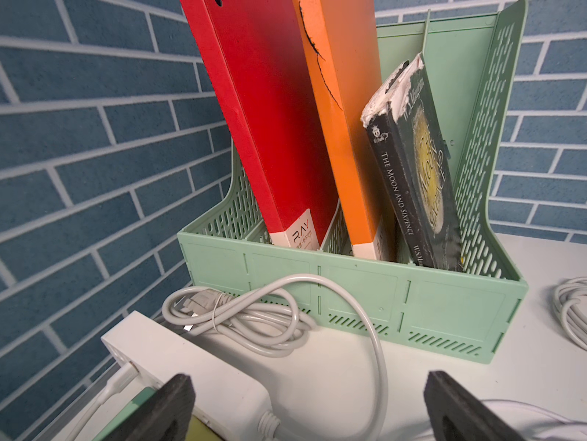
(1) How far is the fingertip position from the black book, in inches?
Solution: 5.9
